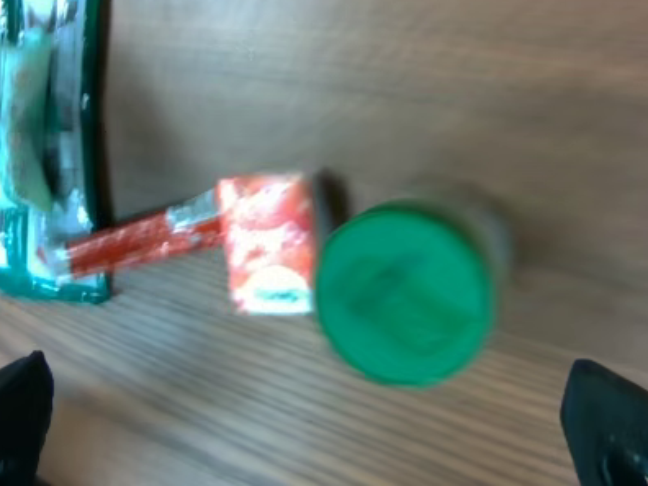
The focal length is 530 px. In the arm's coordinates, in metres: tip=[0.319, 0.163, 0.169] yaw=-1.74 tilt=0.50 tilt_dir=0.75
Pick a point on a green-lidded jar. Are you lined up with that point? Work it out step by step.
Green-lidded jar: at (413, 275)
Spot straight below the gripper: (418, 258)
Offset right in the image ≈ -0.002 m
Offset up in the image ≈ -0.005 m
Image right, in the arm's axes = (cos(yaw), sin(yaw)) = (cos(-1.74), sin(-1.74)) = (-0.168, -0.986)
Image up, in the arm's axes = (-sin(yaw), cos(yaw)) = (0.986, -0.168)
Move = offset right × image right + offset up × image up = -0.002 × (-0.168, -0.986) + (-0.005) × (0.986, -0.168) = (-0.005, 0.003) m
New position = tip + move = (0.319, 0.163) + (-0.005, 0.003) = (0.314, 0.166) m
Length of the move = √((-0.005)² + 0.003²) = 0.006 m
Lined up (within 0.02 m)? 0.006 < 0.02, so yes
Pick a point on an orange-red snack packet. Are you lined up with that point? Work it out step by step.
Orange-red snack packet: at (267, 202)
Spot straight below the gripper: (418, 258)
Offset right in the image ≈ -0.088 m
Offset up in the image ≈ 0.006 m
Image right, in the arm's axes = (cos(yaw), sin(yaw)) = (cos(-1.74), sin(-1.74)) = (-0.168, -0.986)
Image up, in the arm's axes = (-sin(yaw), cos(yaw)) = (0.986, -0.168)
Move = offset right × image right + offset up × image up = -0.088 × (-0.168, -0.986) + 0.006 × (0.986, -0.168) = (0.021, 0.086) m
New position = tip + move = (0.319, 0.163) + (0.021, 0.086) = (0.340, 0.249) m
Length of the move = √(0.021² + 0.086²) = 0.089 m
Lined up (within 0.02 m)? 0.089 ≥ 0.02, so no
